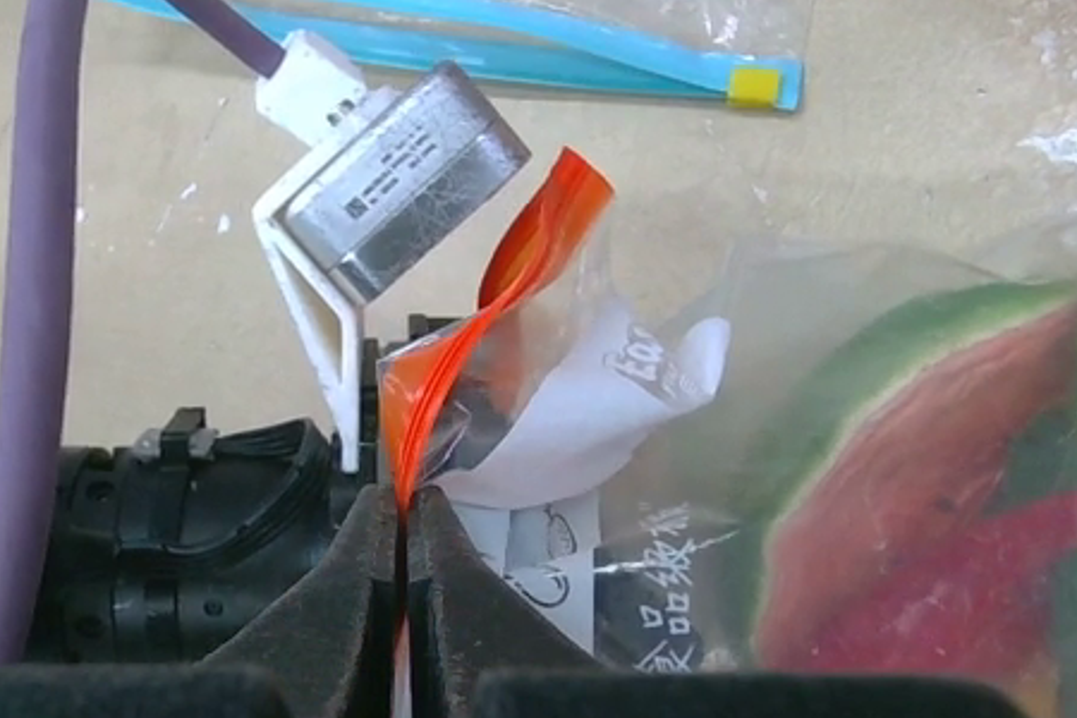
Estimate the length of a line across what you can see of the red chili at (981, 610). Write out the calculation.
True span ≈ 3.5 cm
Edge pixels: (942, 543), (1014, 668)
Span in the image = √((1014 − 942)² + (668 − 543)²) = 144 px
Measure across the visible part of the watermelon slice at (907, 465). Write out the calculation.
True span ≈ 5.7 cm
Edge pixels: (827, 359), (955, 527)
Span in the image = √((955 − 827)² + (527 − 359)²) = 211 px
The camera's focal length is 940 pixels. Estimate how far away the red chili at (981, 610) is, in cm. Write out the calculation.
Distance from the camera = focal length × true span / span in the image = 940 × 3.5 / 144 = 22.8 cm
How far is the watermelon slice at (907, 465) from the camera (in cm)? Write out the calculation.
Distance from the camera = focal length × true span / span in the image = 940 × 5.7 / 211 = 25.4 cm
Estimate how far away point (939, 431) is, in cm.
24.5
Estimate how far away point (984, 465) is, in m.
0.240
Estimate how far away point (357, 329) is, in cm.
17.4
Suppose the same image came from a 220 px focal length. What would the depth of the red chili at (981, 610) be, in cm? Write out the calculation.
Distance from the camera = focal length × true span / span in the image = 220 × 3.5 / 144 = 5.3 cm
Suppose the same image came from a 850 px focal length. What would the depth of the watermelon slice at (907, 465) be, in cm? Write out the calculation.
Distance from the camera = focal length × true span / span in the image = 850 × 5.7 / 211 = 23.0 cm
